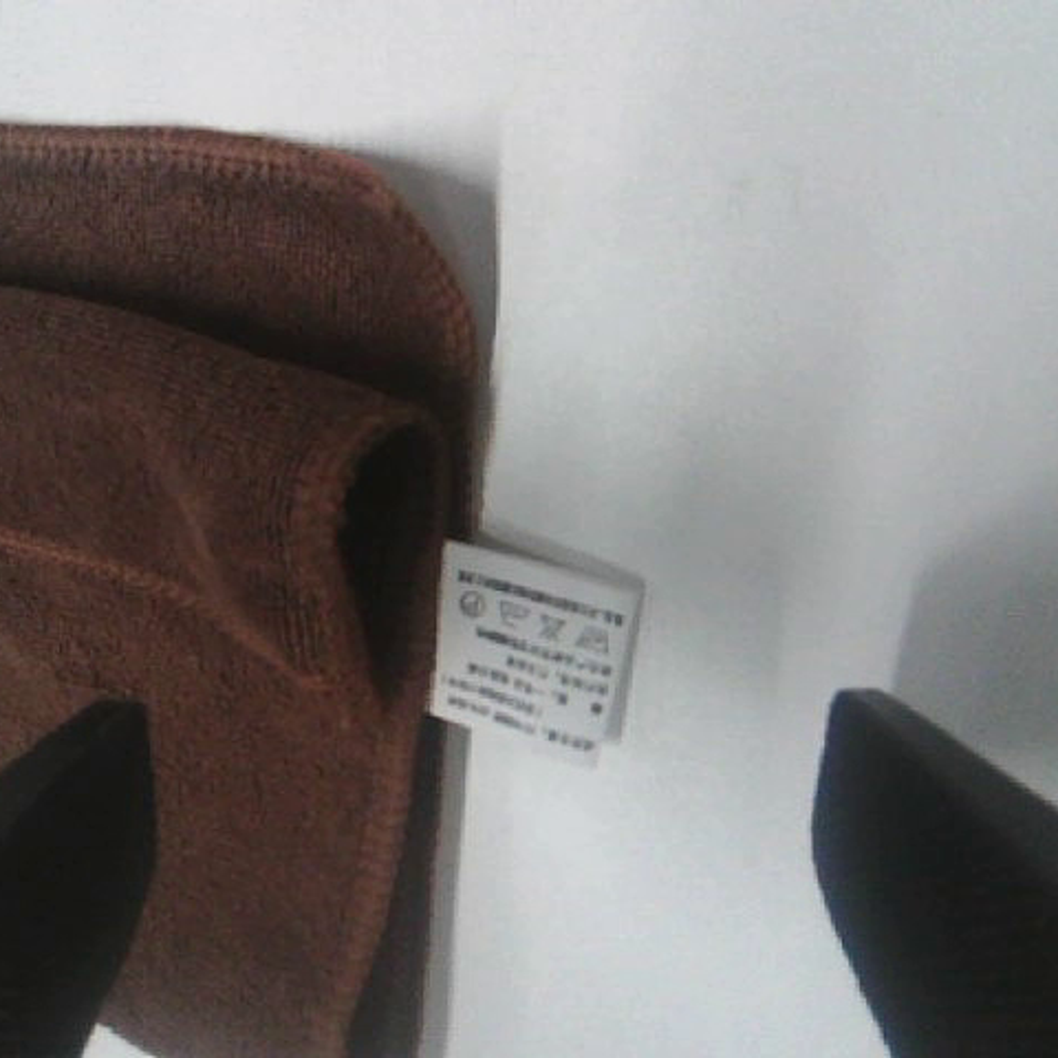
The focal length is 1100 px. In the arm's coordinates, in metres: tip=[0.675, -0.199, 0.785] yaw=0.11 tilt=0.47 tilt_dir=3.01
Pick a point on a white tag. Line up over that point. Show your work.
White tag: at (534, 633)
Where the gripper would land: (553, 699)
Offset right in the image: about -0.003 m
Offset up in the image: about 0.007 m
Image right, in the arm's axes = (cos(yaw), sin(yaw)) = (cos(0.11), sin(0.11)) = (0.994, 0.110)
Image up, in the arm's axes = (-sin(yaw), cos(yaw)) = (-0.110, 0.994)
Move = offset right * image right + offset up * image up = -0.003 * (0.994, 0.110) + 0.007 * (-0.110, 0.994) = (-0.004, 0.007) m
Goal = tip + move = (0.675, -0.199) + (-0.004, 0.007) = (0.671, -0.192) m
Distance to move = sqrt((-0.004)^2 + 0.007^2) = 0.008 m
Already lined up (within 0.02 m)? 0.008 < 0.02, so yes
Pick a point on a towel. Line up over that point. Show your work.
Towel: at (122, 391)
Where the gripper would land: (553, 699)
Offset right in the image: about -0.057 m
Offset up in the image: about 0.037 m
Image right, in the arm's axes = (cos(yaw), sin(yaw)) = (cos(0.11), sin(0.11)) = (0.994, 0.110)
Image up, in the arm's axes = (-sin(yaw), cos(yaw)) = (-0.110, 0.994)
Move = offset right * image right + offset up * image up = -0.057 * (0.994, 0.110) + 0.037 * (-0.110, 0.994) = (-0.061, 0.031) m
Goal = tip + move = (0.675, -0.199) + (-0.061, 0.031) = (0.614, -0.168) m
Distance to move = sqrt((-0.061)^2 + 0.031^2) = 0.068 m
Already lined up (within 0.02 m)? 0.068 >= 0.02, so no
